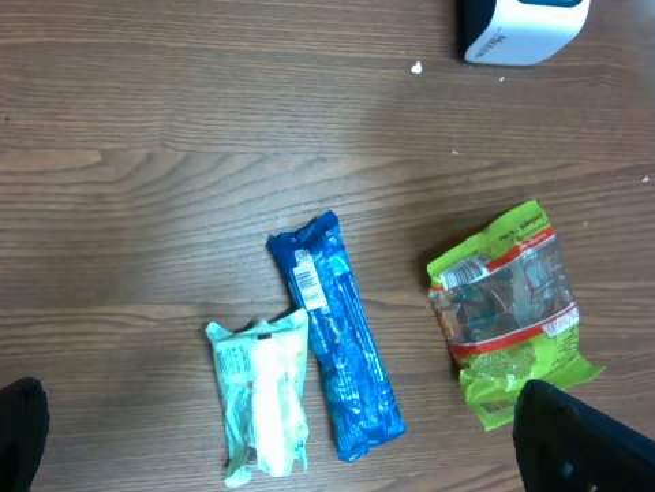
Depth estimate for the blue packet at (307, 250), please. [metres]
Answer: roughly 0.354m
Whether the blue packet at (307, 250) is to the gripper's right. Write 1 for yes and 0 for no.
Answer: 1
